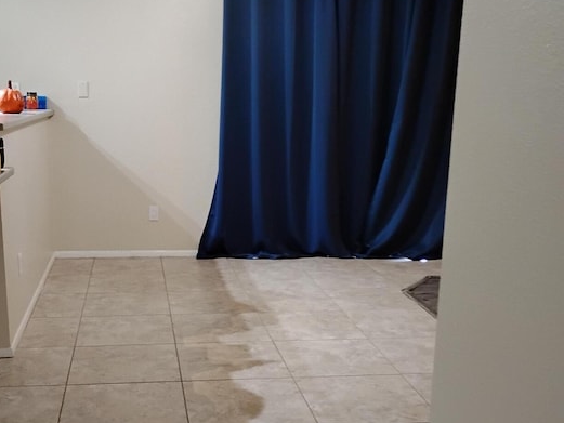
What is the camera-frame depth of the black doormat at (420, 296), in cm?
457.8
